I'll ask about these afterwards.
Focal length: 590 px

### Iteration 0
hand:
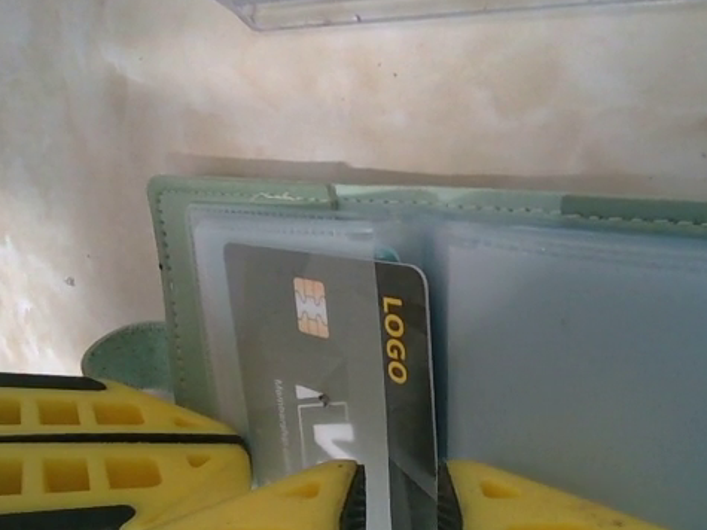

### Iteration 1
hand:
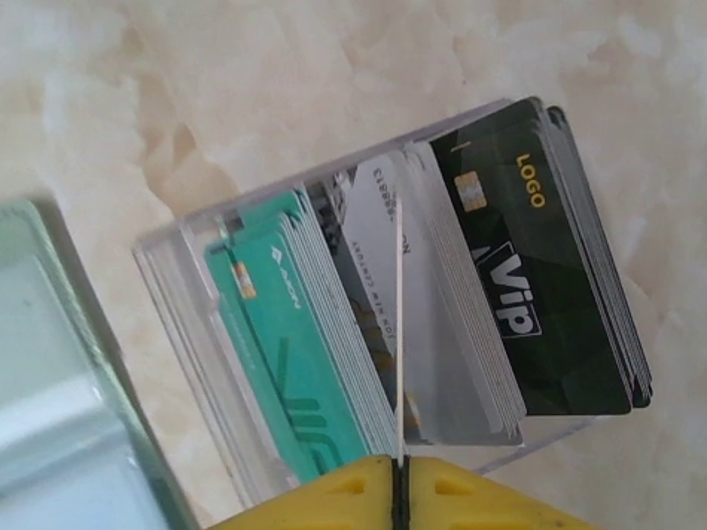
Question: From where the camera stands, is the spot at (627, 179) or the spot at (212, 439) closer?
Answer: the spot at (212, 439)

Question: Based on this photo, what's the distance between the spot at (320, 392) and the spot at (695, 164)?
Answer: about 0.209 m

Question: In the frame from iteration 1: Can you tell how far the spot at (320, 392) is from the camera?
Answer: about 0.170 m

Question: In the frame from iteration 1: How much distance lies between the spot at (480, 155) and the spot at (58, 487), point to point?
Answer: about 0.165 m

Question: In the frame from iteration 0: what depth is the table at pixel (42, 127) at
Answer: about 0.189 m

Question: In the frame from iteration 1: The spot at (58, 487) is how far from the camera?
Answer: about 0.189 m

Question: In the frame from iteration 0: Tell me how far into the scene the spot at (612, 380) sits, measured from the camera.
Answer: about 0.080 m

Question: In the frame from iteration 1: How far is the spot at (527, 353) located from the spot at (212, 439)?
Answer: about 0.112 m

